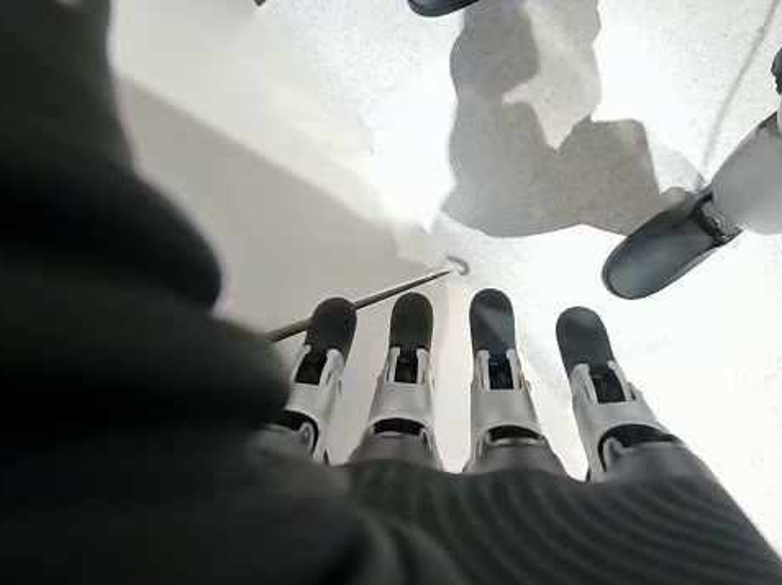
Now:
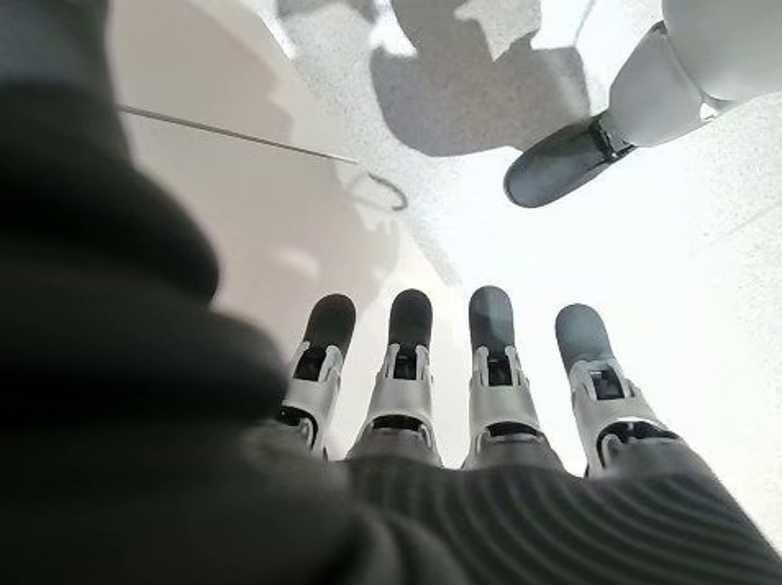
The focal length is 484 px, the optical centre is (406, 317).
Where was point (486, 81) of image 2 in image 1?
[575, 175]
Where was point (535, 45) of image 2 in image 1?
[625, 137]
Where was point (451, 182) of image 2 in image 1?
[542, 275]
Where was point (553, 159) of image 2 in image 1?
[655, 245]
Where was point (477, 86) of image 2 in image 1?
[566, 180]
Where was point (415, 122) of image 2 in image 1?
[504, 217]
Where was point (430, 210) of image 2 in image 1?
[520, 303]
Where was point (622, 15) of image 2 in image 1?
[718, 102]
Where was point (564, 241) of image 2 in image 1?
[670, 331]
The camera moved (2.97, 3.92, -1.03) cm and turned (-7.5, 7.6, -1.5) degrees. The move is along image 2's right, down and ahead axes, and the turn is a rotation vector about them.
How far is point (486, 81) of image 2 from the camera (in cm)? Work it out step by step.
Match in image 1: (575, 175)
Lens distortion: small
Corrected for the turn = (575, 175) rotated by (7.5, -7.6, 1.5) degrees = (516, 114)
Shift in y = 114 − 81 = 33 px
Pixels from centre = 114 − 317 = -203 px
Depth = (focal length × move down − pixels from centre × move ahead) ÷ shift = (484 × 3.92 − (-203) × (-1.03)) ÷ 33 = (1897.28 − 209.09) ÷ 33 = 1688.19 ÷ 33 = 51.2 cm
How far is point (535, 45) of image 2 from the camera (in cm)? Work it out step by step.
Match in image 1: (625, 137)
Lens distortion: small
Corrected for the turn = (625, 137) rotated by (7.5, -7.6, 1.5) degrees = (567, 77)
Shift in x = 567 − 535 = 32 px
Pixels from centre = 567 − 406 = 161 px
Depth = (focal length × move right − pixels from centre × move ahead) ÷ shift = (484 × 2.97 − 161 × (-1.03)) ÷ 32 = (1437.48 − (-165.83)) ÷ 32 = 1603.31 ÷ 32 = 50.1 cm
